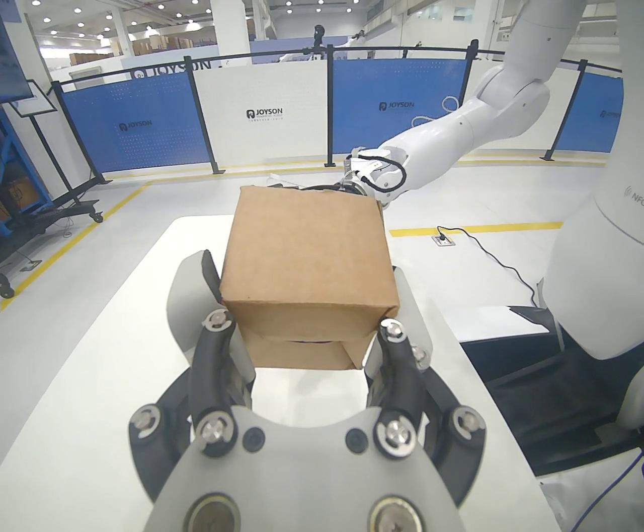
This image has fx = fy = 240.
**In this picture, how far from the camera is point (561, 205)? Answer in inches.**
79.9 in, roughly.

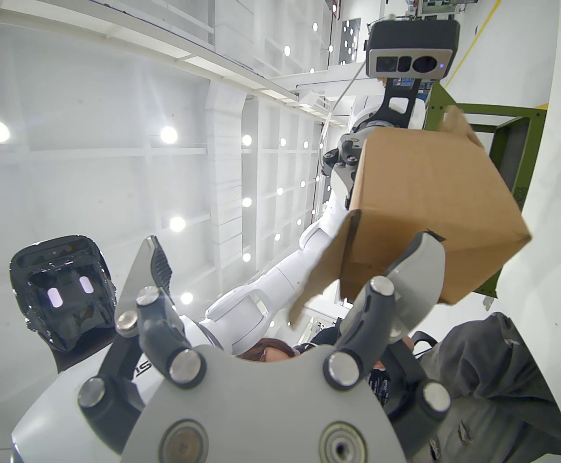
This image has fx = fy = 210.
**In this picture, how far from the camera is the carton near (429, 196)? Answer in inches.**
4.3 in, roughly.

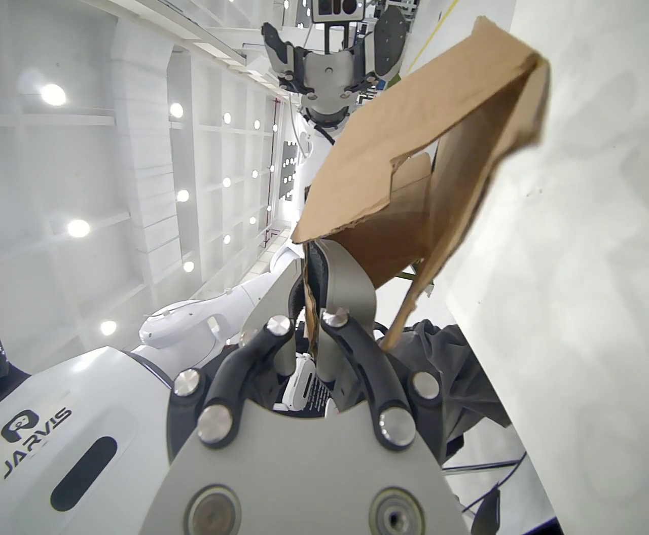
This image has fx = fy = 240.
**In this picture, how far from the camera is the dark cloth near (449, 375)? Answer in inches.**
19.9 in, roughly.

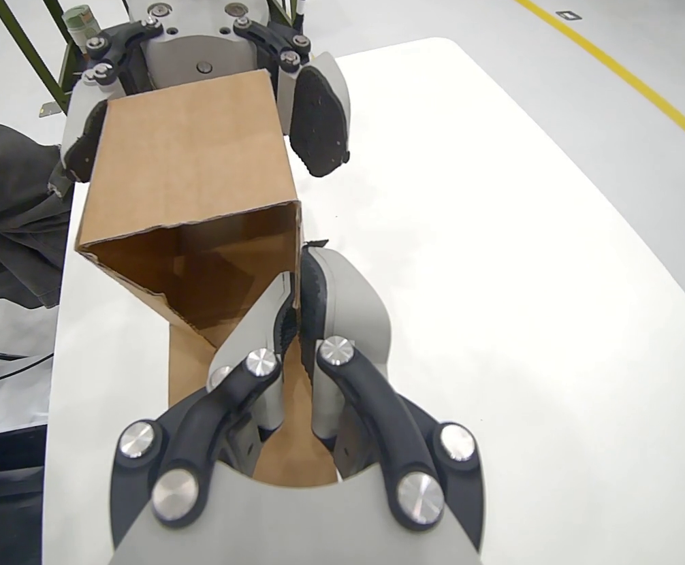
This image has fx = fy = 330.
**In this picture, how far from the camera is the worktop near (464, 231)? Answer in inches.**
13.7 in, roughly.

